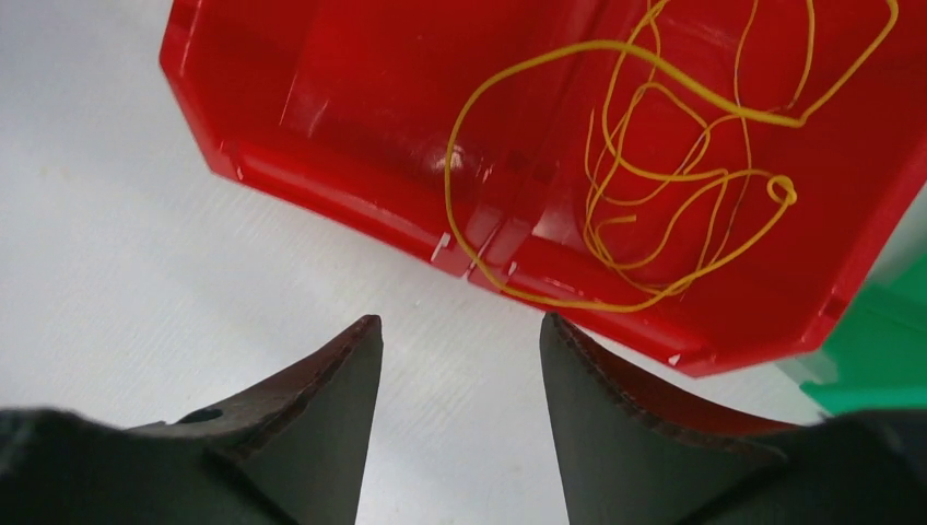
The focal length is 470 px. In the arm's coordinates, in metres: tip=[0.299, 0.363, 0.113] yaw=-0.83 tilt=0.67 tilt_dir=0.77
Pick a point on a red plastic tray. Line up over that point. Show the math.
Red plastic tray: at (323, 86)
Where the gripper would land: (463, 281)
Error right in the picture ~ -0.065 m
Error up in the picture ~ 0.083 m
Picture right, in the arm's axes = (cos(yaw), sin(yaw)) = (cos(-0.83), sin(-0.83)) = (0.675, -0.738)
Picture up, in the arm's axes = (-sin(yaw), cos(yaw)) = (0.738, 0.675)
Move = error right * picture right + error up * picture up = -0.065 * (0.675, -0.738) + 0.083 * (0.738, 0.675) = (0.017, 0.104) m
New position = tip + move = (0.299, 0.363) + (0.017, 0.104) = (0.316, 0.467) m
Length of the move = sqrt(0.017**2 + 0.104**2) = 0.105 m
Lined up before the move (within 0.02 m)? 0.105 >= 0.02, so no
